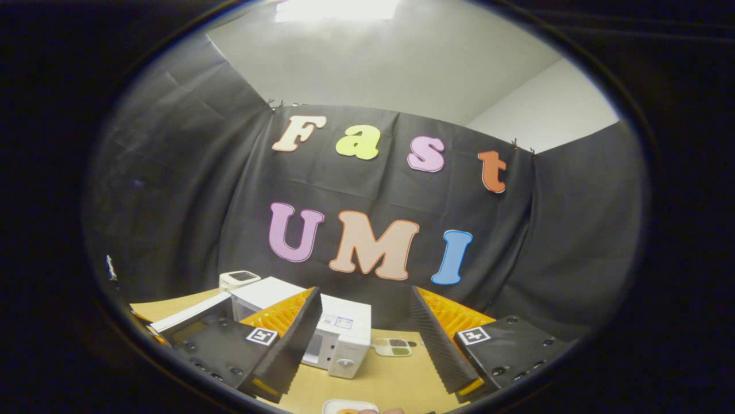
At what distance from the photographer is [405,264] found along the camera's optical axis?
2.771 feet

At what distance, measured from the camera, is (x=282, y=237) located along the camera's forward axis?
0.871 metres

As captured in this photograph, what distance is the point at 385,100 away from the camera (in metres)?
1.907

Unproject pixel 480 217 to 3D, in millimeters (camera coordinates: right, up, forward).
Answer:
(596, -42, 858)

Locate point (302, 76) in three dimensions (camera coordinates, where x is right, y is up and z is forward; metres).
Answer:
(-0.702, 1.613, 1.359)

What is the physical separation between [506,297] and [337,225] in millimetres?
1090

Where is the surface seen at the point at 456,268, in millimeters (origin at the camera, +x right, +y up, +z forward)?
(452, -340, 836)

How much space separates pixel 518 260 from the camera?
790 mm

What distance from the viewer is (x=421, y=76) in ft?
4.596

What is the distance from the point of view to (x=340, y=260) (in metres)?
0.861

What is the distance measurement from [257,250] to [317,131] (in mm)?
828

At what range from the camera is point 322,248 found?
0.868m

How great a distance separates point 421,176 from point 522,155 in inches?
31.90

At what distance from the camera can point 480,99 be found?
4.912 ft

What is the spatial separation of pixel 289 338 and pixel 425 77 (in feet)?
7.344

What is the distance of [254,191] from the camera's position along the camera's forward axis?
0.891m

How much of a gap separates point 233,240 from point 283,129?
0.812 m

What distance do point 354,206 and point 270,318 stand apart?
2.648ft
